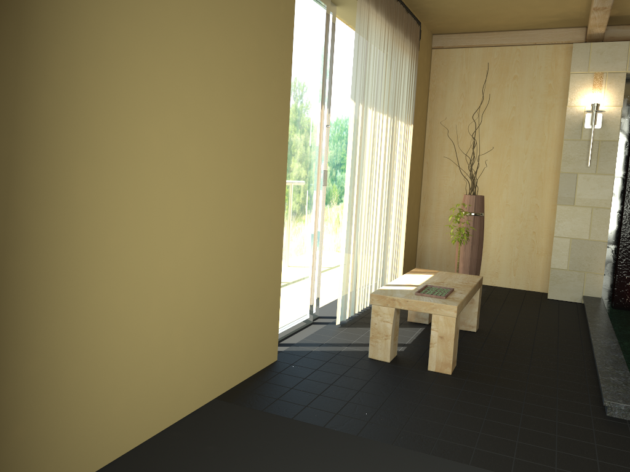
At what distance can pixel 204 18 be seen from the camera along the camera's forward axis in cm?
227

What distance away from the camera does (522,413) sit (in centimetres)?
264

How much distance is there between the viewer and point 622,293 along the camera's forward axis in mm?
5061

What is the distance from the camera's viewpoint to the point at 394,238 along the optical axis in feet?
16.7

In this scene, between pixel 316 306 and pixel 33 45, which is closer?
pixel 33 45

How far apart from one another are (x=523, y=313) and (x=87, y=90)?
4039 millimetres

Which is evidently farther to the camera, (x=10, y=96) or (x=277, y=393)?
(x=277, y=393)

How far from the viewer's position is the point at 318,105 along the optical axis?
149 inches

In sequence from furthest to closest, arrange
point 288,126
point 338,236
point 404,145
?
point 338,236
point 404,145
point 288,126

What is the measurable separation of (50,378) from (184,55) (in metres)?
1.29

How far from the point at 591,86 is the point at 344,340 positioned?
343 cm

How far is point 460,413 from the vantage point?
260 centimetres

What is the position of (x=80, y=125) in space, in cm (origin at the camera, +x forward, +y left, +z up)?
(174, 75, 33)

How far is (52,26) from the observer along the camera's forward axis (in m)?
1.62

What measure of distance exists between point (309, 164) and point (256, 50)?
1183 mm

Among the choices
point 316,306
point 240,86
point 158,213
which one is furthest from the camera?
point 316,306

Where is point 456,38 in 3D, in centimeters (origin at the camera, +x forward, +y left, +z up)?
(580, -151, 202)

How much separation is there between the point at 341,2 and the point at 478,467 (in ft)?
10.2

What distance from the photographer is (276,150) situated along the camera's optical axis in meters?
2.95

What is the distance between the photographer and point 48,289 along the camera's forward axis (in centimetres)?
169

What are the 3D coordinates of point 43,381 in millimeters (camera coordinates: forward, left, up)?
(1708, 848, -483)

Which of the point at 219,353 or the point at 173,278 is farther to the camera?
the point at 219,353

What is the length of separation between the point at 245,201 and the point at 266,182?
0.23m
